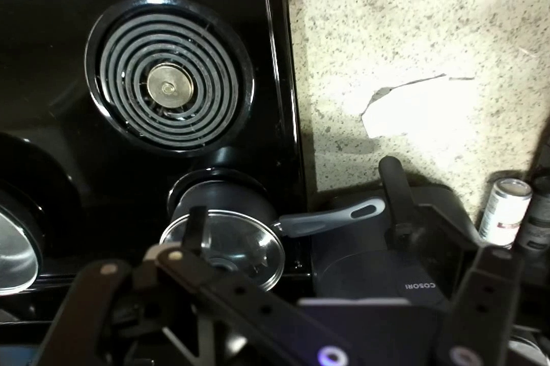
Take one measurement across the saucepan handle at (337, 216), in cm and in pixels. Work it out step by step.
True size ≈ 15.5 cm
Opposite edges: (273, 229), (384, 207)
Size in the image = √((384 − 273)² + (229 − 207)²) = 113 px
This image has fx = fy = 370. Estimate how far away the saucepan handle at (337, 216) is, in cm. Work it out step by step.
Distance = focal length × true size ÷ size in the image = 370 × 15.5 ÷ 113 = 50.8 cm
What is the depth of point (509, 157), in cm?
60.2
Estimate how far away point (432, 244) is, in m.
0.142
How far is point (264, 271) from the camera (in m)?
0.611
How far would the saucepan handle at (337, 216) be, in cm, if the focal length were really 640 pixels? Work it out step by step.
Distance = focal length × true size ÷ size in the image = 640 × 15.5 ÷ 113 = 87.8 cm
